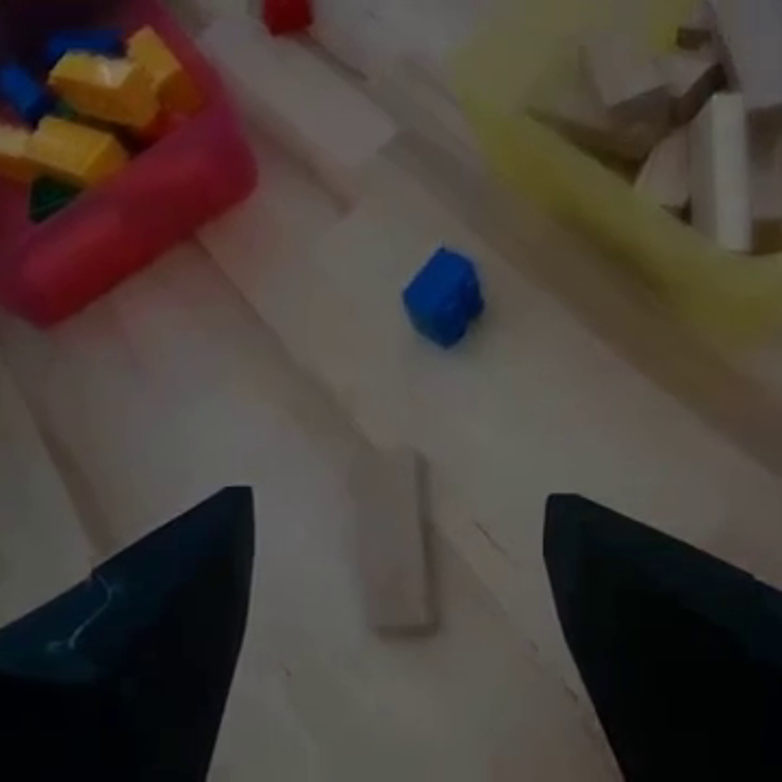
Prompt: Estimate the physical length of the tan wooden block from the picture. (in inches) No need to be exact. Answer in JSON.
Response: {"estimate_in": 3}

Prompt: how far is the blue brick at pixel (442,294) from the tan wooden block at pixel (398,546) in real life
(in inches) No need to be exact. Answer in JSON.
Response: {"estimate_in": 4}

